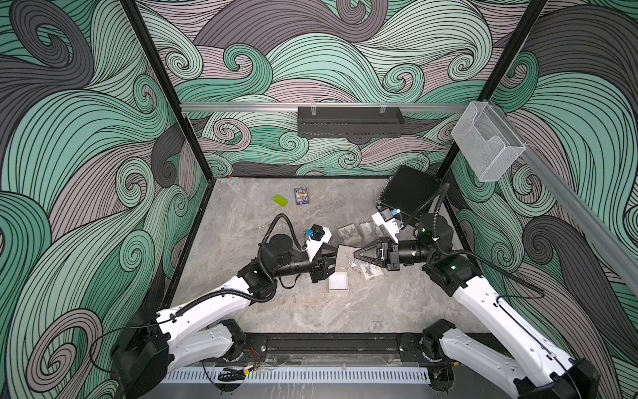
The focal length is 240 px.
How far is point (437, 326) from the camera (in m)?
0.673
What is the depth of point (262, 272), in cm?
57.9
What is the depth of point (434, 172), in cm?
126.7
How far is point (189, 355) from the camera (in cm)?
51.0
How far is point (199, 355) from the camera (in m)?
0.543
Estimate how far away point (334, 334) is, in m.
0.780
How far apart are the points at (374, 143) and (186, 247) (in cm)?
96.1
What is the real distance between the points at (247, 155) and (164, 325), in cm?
85.5
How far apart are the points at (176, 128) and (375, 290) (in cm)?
100.9
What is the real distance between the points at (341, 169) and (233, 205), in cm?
56.3
